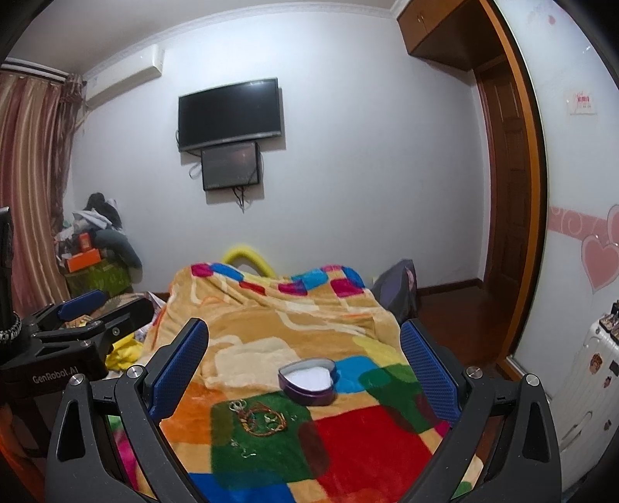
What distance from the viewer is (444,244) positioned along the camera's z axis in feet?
5.703

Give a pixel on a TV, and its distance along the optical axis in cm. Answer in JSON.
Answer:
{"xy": [230, 114], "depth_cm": 135.6}

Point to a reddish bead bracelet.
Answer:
(265,420)

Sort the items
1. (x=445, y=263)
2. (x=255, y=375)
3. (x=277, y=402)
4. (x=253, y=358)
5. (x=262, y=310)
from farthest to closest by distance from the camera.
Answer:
(x=445, y=263) > (x=262, y=310) > (x=253, y=358) > (x=255, y=375) > (x=277, y=402)

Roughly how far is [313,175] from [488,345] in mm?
1634

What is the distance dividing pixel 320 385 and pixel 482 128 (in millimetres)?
2328

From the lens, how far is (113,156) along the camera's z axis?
142.7 centimetres

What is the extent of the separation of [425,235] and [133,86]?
9.185ft

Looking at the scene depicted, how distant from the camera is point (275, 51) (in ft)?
4.237

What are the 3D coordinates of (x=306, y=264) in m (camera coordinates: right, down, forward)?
(0.038, 0.062, 1.730)

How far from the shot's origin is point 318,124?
1468mm

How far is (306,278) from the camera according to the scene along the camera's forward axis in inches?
38.82

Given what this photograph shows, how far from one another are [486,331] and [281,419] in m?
1.609

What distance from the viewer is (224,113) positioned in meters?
1.353

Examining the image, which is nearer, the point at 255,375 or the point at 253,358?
the point at 255,375

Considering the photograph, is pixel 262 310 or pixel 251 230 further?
pixel 251 230

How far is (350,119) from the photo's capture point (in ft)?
4.795

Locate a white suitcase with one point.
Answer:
[580,387]

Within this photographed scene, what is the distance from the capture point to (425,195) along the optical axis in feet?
5.317

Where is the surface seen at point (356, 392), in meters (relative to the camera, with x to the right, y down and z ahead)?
(0.090, 0.223, 0.340)
